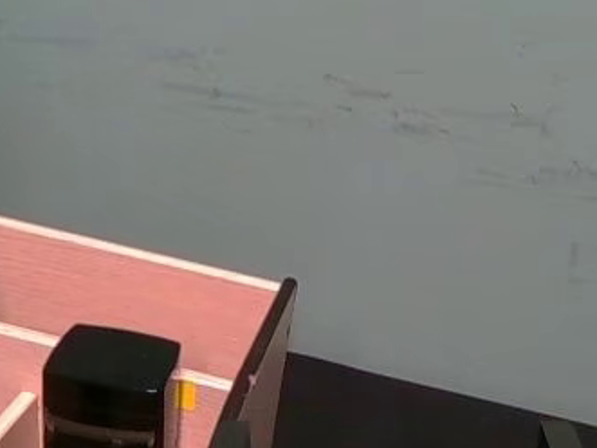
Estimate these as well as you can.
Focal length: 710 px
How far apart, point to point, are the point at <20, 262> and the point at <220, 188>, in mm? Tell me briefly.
Around 160 millimetres.
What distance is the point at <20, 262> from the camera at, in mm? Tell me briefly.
The depth is 319 millimetres.
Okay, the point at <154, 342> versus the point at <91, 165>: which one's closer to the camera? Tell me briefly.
Should be the point at <154, 342>.
